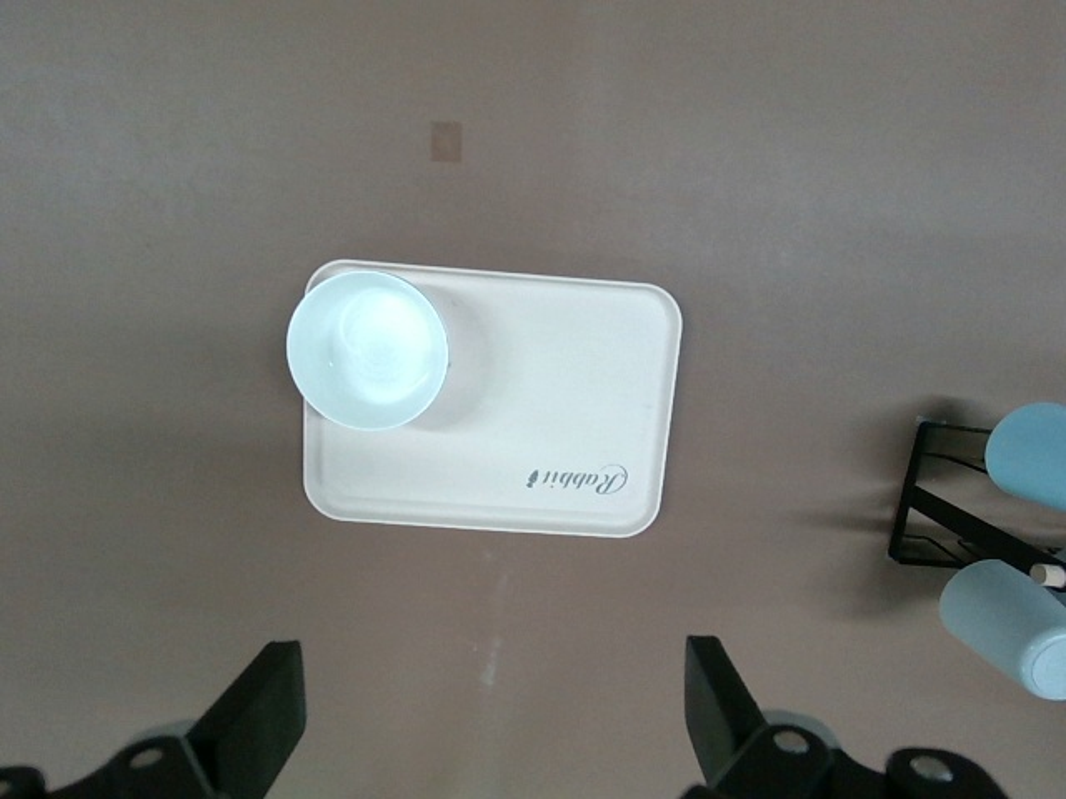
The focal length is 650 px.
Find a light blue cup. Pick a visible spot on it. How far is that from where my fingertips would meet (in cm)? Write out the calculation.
Where the fingertips would meet: pixel (497, 650), depth ~ 16.4 cm
Light blue cup: pixel (1026, 441), depth ~ 45.9 cm
Forward = object depth - fingertip depth = 45.9 - 16.4 = 29.5 cm
Right of the fingertips ~ 36.1 cm
Down from the fingertips ~ -3.7 cm
Total distance = sqrt(forward**2 + right**2 + down**2) = sqrt(29.5**2 + 36.1**2 + (-3.7)**2) = 46.8 cm
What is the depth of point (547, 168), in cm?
51.0
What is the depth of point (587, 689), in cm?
60.7
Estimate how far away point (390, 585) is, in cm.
57.9
